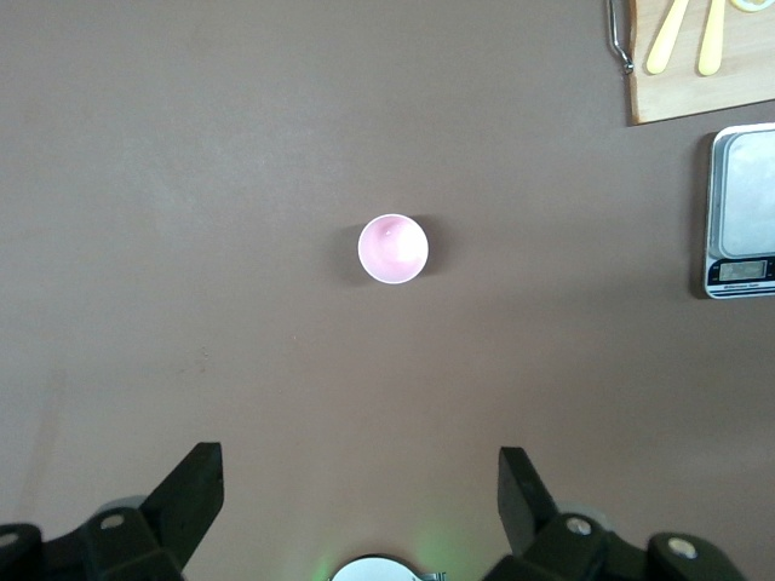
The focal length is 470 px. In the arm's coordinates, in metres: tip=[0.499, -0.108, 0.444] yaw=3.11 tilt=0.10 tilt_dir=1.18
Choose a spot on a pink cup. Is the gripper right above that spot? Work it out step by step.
Pink cup: at (391, 242)
Where the gripper would land: (395, 279)
Gap right in the image: about -0.003 m
Gap up in the image: about 0.050 m
Image right, in the arm's axes = (cos(yaw), sin(yaw)) = (cos(3.11), sin(3.11)) = (-1.000, 0.032)
Image up, in the arm's axes = (-sin(yaw), cos(yaw)) = (-0.032, -1.000)
Move = gap right * image right + gap up * image up = -0.003 * (-1.000, 0.032) + 0.050 * (-0.032, -1.000) = (0.001, -0.050) m
Goal = tip + move = (0.499, -0.108) + (0.001, -0.050) = (0.500, -0.158) m
Distance to move = sqrt(0.001^2 + (-0.050)^2) = 0.050 m
Lined up (within 0.02 m)? 0.050 >= 0.02, so no
